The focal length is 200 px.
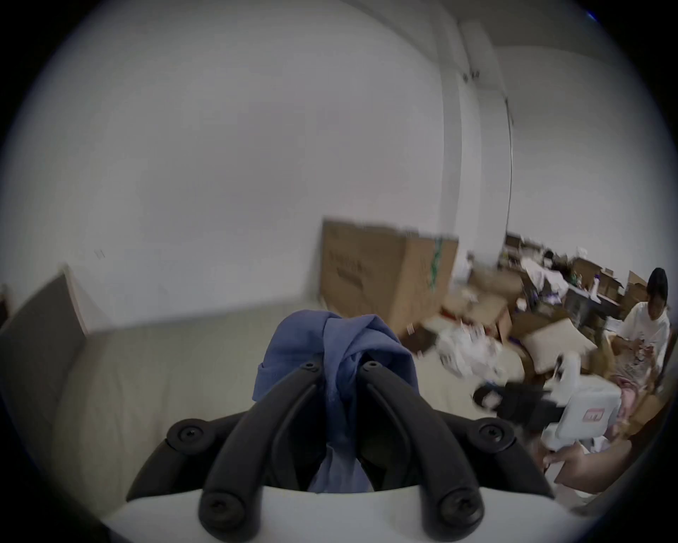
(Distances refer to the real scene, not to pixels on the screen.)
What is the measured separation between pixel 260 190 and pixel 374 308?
31.35 inches

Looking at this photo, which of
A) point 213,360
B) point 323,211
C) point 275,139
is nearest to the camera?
point 213,360

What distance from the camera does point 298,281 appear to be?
47.92 inches

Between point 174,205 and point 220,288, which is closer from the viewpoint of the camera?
point 174,205

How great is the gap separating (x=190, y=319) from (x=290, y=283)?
23.88 inches

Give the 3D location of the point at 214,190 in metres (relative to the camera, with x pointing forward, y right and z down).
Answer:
(0.770, -0.584, -0.383)

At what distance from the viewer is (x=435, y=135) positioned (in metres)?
1.51

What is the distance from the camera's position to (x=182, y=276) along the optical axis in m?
0.79

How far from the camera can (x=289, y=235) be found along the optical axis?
1.09m

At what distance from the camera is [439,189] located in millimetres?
1730

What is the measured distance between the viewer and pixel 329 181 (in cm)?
112.0

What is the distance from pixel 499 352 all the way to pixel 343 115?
1598 mm

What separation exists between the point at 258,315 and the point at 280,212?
1.790 ft

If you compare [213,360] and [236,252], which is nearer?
[213,360]

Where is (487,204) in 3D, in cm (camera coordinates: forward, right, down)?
(212.0, 199.2, -90.6)

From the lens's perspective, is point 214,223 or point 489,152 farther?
point 489,152

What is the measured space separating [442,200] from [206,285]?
2.15m

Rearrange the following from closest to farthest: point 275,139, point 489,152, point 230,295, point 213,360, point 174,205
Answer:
point 213,360 < point 174,205 < point 275,139 < point 230,295 < point 489,152

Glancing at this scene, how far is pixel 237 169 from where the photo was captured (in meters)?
0.80

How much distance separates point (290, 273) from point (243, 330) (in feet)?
1.56

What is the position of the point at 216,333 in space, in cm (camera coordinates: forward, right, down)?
(72.1, -51.8, 25.6)

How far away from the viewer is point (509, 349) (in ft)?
2.47

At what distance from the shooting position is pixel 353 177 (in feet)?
3.96
